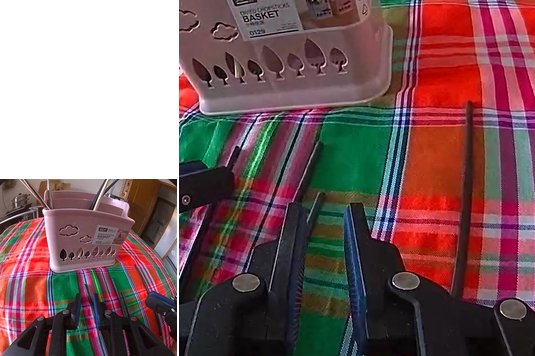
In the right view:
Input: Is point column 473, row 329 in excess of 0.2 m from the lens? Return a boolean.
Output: false
